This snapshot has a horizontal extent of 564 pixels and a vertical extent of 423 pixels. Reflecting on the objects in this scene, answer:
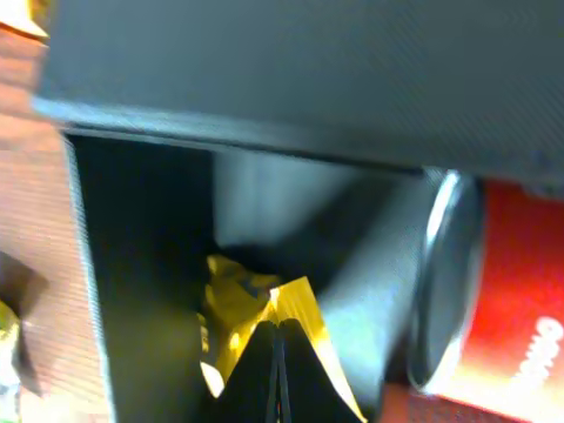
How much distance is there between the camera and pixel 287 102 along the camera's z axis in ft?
0.220

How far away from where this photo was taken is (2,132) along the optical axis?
7.58 inches

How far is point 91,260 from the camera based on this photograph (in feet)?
0.306

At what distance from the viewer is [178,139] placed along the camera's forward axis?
74 mm

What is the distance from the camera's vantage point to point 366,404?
184 mm

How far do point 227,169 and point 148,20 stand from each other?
8.9 centimetres

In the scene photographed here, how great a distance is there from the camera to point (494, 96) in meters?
0.061

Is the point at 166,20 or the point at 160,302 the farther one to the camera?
the point at 160,302

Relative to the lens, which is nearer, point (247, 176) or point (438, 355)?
point (438, 355)

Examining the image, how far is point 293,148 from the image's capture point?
0.068 m

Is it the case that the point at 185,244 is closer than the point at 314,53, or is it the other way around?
the point at 314,53

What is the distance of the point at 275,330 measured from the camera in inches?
3.44

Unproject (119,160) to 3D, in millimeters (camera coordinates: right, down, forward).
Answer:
(-43, -13, 99)

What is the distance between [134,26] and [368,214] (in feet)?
0.350

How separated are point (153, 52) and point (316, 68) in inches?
1.27

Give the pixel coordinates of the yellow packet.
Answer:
(248, 308)

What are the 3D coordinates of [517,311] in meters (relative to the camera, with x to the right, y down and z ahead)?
(0.049, 0.021, 0.080)

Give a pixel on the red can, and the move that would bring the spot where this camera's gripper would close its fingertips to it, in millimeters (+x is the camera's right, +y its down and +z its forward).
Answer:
(558,307), offset (59, -15, -17)
